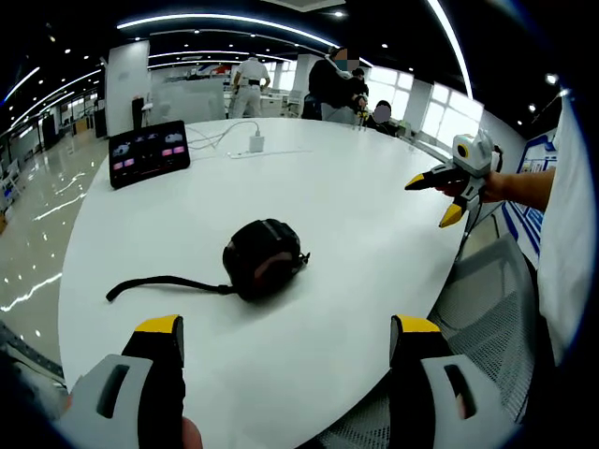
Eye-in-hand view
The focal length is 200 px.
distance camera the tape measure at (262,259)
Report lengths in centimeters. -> Close to 18.5 centimeters.
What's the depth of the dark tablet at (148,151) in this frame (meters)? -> 0.380 meters.
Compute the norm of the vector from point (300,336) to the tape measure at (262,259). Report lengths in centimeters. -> Somewhere around 10.0 centimeters.
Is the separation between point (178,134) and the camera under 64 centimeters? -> Yes.
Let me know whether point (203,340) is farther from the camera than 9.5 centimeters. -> Yes.
